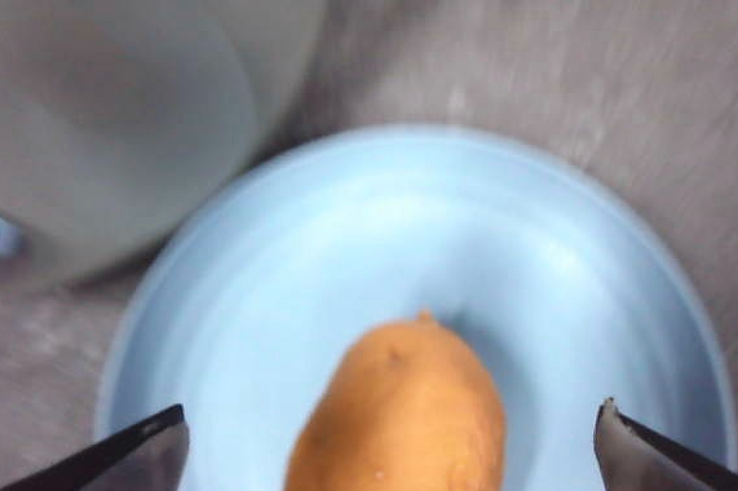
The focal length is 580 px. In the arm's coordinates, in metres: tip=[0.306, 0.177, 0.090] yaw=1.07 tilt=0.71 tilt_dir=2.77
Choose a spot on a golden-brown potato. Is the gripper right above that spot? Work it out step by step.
Golden-brown potato: pixel (398, 469)
Going straight down, the gripper lands at: (400, 430)
Error right in the image ≈ 0.000 m
Error up in the image ≈ -0.010 m
Image right, in the arm's axes = (cos(yaw), sin(yaw)) = (cos(1.07), sin(1.07)) = (0.480, 0.877)
Image up, in the arm's axes = (-sin(yaw), cos(yaw)) = (-0.877, 0.480)
Move = error right × image right + error up × image up = 0.000 × (0.480, 0.877) + (-0.010) × (-0.877, 0.480) = (0.009, -0.005) m
Target = tip + move = (0.306, 0.177) + (0.009, -0.005) = (0.315, 0.172) m
Distance to move = √(0.009² + (-0.005)²) = 0.010 m
Lined up (within 0.02 m)? 0.010 < 0.02, so yes
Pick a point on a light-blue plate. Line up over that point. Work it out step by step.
Light-blue plate: pixel (578, 286)
Going straight down, the gripper lands at: (400, 430)
Error right in the image ≈ 0.058 m
Error up in the image ≈ 0.056 m
Image right, in the arm's axes = (cos(yaw), sin(yaw)) = (cos(1.07), sin(1.07)) = (0.480, 0.877)
Image up, in the arm's axes = (-sin(yaw), cos(yaw)) = (-0.877, 0.480)
Move = error right × image right + error up × image up = 0.058 × (0.480, 0.877) + 0.056 × (-0.877, 0.480) = (-0.021, 0.078) m
Target = tip + move = (0.306, 0.177) + (-0.021, 0.078) = (0.285, 0.255) m
Distance to move = √((-0.021)² + 0.078²) = 0.081 m
Lined up before moving (within 0.02 m)? 0.081 ≥ 0.02, so no
